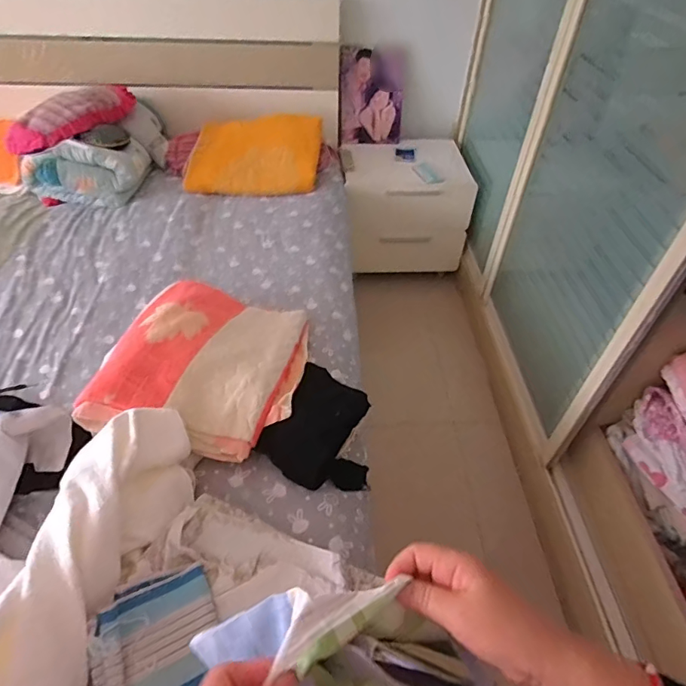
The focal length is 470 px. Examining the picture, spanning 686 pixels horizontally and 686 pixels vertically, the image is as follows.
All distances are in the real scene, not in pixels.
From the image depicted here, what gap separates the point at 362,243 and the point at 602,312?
1.13 meters

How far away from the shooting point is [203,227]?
5.300 ft

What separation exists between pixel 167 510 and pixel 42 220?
1.19 metres

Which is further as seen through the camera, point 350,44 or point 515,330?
point 350,44

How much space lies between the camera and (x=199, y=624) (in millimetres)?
729

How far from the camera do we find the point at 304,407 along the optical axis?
969mm

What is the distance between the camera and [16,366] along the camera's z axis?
111.5 cm

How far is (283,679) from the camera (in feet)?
1.05

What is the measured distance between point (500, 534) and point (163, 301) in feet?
4.03

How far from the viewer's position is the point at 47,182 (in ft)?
5.19

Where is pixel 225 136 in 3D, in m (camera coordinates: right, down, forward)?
(-0.430, -0.751, 1.727)

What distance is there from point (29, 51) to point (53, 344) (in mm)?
1690

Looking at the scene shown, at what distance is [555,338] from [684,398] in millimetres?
378

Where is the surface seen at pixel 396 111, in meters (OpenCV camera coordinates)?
(0.237, -1.031, 2.116)

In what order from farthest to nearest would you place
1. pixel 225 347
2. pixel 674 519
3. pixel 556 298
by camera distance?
pixel 556 298
pixel 674 519
pixel 225 347

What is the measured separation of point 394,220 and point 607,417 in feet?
3.82

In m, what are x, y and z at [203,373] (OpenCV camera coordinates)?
(-0.286, 0.062, 0.970)

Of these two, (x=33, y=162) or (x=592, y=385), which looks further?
(x=33, y=162)

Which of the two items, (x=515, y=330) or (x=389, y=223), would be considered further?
(x=389, y=223)

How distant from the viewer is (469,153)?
88.61 inches

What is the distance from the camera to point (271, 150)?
176.6 cm

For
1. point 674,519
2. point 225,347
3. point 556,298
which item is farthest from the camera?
point 556,298

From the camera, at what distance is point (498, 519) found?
1.53m
